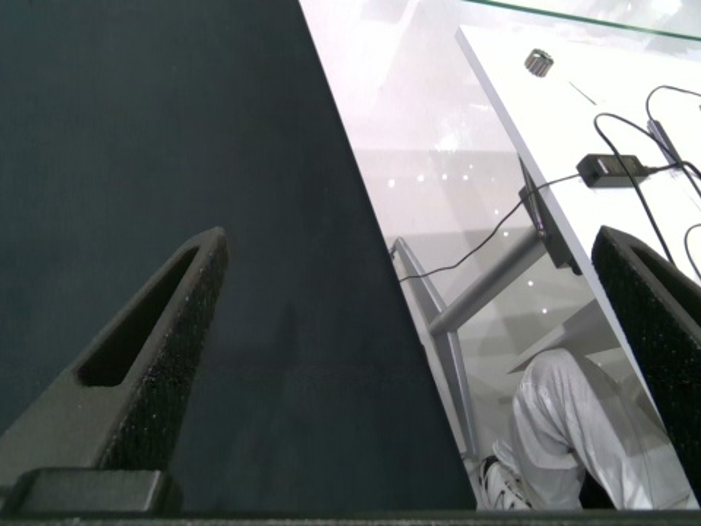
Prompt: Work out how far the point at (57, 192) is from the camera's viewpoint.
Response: 49.1 centimetres

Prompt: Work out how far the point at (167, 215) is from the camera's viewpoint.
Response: 51.1 centimetres

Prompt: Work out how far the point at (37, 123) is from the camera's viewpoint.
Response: 52.3 centimetres

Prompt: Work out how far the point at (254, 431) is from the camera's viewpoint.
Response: 42.7 centimetres

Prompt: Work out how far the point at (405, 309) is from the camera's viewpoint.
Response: 53.0 centimetres

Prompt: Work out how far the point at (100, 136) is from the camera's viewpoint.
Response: 53.7 centimetres

